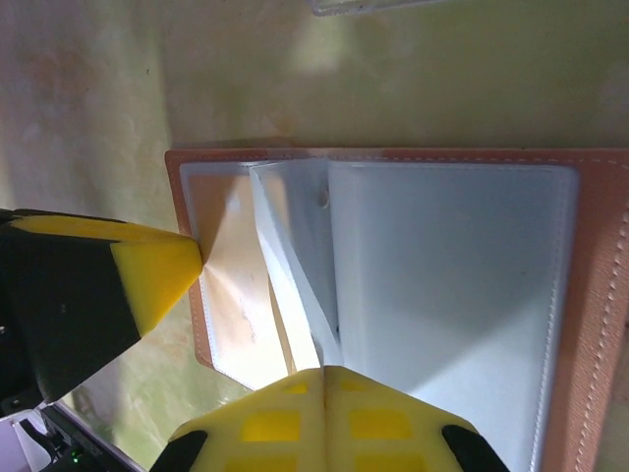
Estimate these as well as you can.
Which is nearer in depth, pixel (563, 55) or pixel (244, 303)?
Answer: pixel (563, 55)
Tell me how far into the scene pixel (297, 344) sits, measured from the camera. I need it in cm. No need to be exact.
Answer: 14 centimetres
Work out how far pixel (349, 211) is from the camera's viewpoint. I need it in cm. No need to be exact.
Answer: 12 centimetres
Depth reading at pixel (534, 274), in cm? No need to be exact.
Answer: 9 centimetres
From the viewpoint of this shot, is pixel (5, 138) under 60 centimetres away?
Answer: yep
